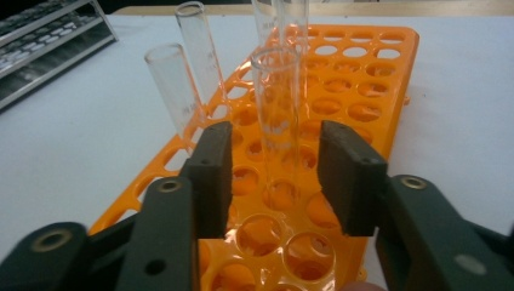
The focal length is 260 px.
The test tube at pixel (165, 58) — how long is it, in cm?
About 3.6 centimetres.

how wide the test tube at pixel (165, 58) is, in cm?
About 1.5 centimetres.

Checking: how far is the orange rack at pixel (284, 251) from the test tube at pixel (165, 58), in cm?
About 8.8 centimetres.

